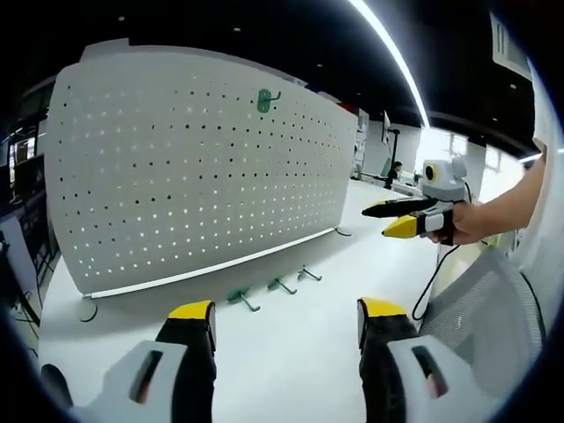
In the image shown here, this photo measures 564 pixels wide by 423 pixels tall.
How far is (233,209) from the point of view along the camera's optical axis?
0.323 metres

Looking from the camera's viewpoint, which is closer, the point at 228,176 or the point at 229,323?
the point at 229,323

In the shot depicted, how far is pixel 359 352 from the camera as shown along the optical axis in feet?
0.632

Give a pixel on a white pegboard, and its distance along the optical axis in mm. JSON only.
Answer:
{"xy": [203, 167], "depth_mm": 259}

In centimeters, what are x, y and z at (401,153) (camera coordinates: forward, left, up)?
(461.2, -351.8, 186.9)

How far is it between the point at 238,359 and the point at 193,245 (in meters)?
0.199

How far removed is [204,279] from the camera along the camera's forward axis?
0.996ft

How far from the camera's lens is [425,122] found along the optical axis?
355.9 centimetres

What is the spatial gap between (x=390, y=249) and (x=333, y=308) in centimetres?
33.2

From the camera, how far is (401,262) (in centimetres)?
43.5

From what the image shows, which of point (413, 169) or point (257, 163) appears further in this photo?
point (413, 169)

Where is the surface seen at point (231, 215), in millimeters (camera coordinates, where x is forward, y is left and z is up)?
(324, 95, 0)

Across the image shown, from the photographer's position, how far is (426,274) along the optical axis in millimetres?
377

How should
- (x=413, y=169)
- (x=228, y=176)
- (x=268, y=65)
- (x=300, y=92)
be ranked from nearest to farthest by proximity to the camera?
1. (x=228, y=176)
2. (x=300, y=92)
3. (x=268, y=65)
4. (x=413, y=169)

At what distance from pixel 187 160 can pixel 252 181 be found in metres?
0.126

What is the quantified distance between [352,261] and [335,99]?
471.5 centimetres

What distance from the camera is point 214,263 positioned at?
0.331 metres

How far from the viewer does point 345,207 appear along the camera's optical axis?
34.45 inches
